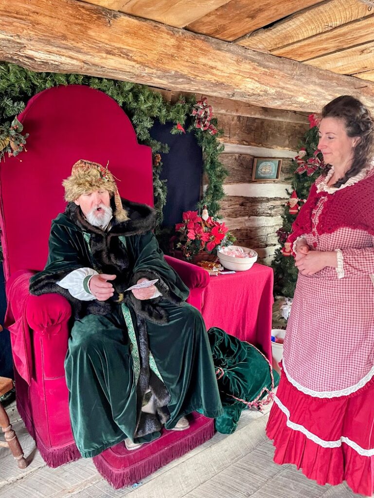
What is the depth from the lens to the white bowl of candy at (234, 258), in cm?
312.5
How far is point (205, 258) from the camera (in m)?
3.182
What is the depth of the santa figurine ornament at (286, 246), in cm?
371.5
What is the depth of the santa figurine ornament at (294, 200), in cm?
385.0
